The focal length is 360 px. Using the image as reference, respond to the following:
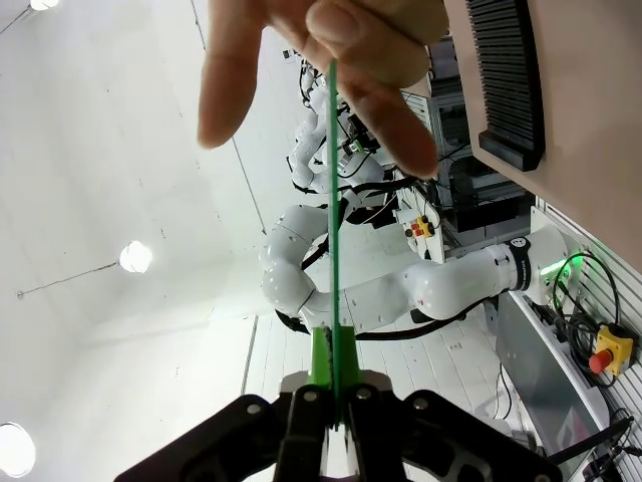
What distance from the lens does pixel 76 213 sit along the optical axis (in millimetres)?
4819

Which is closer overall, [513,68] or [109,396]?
[513,68]

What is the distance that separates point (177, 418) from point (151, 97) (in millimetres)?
3958

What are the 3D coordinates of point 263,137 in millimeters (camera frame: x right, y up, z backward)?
(-801, 1521, -4640)

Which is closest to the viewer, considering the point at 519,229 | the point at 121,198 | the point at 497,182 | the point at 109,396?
the point at 497,182

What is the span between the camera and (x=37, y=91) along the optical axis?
3.766m

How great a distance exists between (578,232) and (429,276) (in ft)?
1.179

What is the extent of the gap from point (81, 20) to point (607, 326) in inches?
231.20

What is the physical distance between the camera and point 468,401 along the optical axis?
2.614m

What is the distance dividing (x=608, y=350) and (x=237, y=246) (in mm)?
5371

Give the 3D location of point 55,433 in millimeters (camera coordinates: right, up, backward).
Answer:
(-3087, -2109, -2941)

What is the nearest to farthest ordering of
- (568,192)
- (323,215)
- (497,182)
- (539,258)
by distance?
(568,192), (539,258), (323,215), (497,182)

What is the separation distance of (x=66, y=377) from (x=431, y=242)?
4787 mm

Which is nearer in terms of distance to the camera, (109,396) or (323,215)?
(323,215)

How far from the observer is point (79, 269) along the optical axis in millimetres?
4889

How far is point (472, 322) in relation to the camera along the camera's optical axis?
332.0cm

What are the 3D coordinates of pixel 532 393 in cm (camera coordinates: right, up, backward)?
(63.6, -43.3, -91.0)

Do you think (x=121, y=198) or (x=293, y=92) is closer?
(x=293, y=92)

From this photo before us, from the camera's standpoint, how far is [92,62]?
377.8cm

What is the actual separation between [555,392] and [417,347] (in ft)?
8.390

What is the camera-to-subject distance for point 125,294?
17.539 ft

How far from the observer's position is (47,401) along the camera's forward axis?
3403mm

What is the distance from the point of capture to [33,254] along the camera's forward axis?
3919 mm
